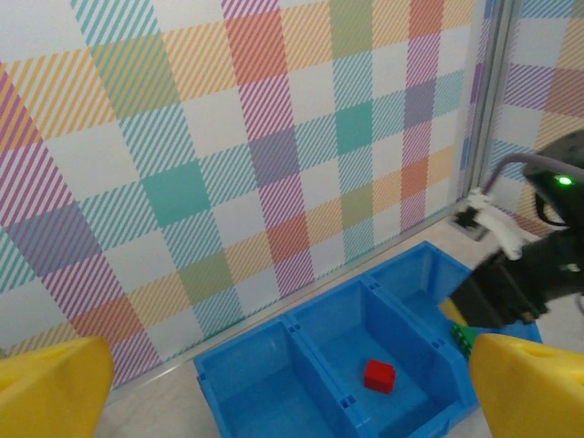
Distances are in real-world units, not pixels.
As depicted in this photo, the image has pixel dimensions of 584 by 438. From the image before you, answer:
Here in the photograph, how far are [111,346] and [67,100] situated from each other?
0.400m

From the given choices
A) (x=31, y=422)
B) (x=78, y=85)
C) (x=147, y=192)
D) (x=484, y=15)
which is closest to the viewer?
(x=31, y=422)

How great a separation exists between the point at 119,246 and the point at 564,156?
0.544 m

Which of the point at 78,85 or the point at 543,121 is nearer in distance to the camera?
the point at 78,85

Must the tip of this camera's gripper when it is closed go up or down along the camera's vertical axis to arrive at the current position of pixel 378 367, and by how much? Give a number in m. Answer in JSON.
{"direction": "down", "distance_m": 0.194}

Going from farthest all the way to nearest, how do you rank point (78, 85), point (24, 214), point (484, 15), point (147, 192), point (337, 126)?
point (484, 15), point (337, 126), point (147, 192), point (24, 214), point (78, 85)

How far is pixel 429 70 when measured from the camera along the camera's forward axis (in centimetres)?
72.1

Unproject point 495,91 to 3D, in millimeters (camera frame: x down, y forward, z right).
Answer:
(-293, 808, 474)

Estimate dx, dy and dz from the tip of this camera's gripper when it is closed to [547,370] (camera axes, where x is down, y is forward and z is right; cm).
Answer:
(-0.6, -2.4, 5.0)

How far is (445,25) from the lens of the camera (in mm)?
691

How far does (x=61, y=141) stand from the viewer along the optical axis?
0.441m

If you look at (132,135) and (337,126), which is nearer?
(132,135)

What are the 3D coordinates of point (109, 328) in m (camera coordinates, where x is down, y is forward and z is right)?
(0.178, 0.586, -0.291)

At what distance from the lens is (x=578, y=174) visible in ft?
0.853

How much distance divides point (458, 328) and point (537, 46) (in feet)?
1.950

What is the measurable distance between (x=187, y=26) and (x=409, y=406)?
2.033 feet

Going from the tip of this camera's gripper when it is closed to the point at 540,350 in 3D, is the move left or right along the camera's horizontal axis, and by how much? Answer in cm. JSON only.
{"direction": "right", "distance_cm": 5.5}

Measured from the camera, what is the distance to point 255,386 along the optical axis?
59.1 centimetres

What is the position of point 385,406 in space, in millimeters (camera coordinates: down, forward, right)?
(281, 537, 149)

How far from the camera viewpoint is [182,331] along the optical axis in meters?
0.670

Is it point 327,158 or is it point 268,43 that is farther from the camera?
point 327,158

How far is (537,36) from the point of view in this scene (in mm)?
718

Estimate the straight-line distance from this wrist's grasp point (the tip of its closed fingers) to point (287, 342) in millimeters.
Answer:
503

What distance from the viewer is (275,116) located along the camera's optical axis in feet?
1.912

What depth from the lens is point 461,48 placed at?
741mm

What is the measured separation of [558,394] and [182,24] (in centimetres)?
51.6

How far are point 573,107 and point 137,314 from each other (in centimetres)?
92.1
